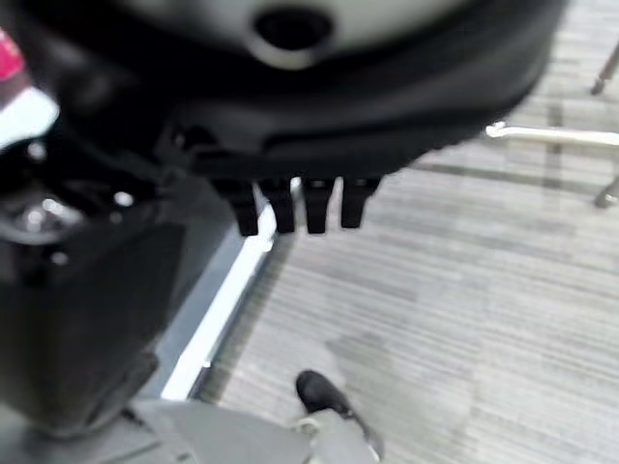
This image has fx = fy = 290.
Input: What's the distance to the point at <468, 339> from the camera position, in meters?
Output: Depth: 0.548 m.
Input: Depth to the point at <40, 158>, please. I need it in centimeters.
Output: Somewhere near 5.2 cm.
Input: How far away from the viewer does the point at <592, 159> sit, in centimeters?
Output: Maybe 66.4 cm.
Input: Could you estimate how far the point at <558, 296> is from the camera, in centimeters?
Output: It's 54.8 cm away.
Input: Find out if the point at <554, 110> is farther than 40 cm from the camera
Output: Yes
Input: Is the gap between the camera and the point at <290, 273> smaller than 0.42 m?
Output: No
